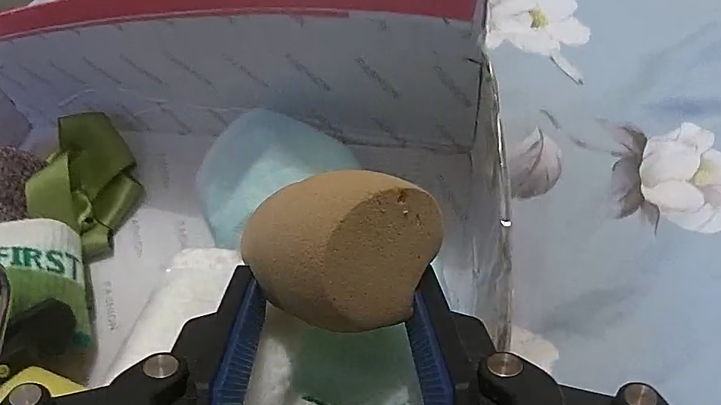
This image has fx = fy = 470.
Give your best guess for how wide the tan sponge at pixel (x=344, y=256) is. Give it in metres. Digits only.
0.044
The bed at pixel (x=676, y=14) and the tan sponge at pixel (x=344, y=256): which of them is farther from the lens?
bed
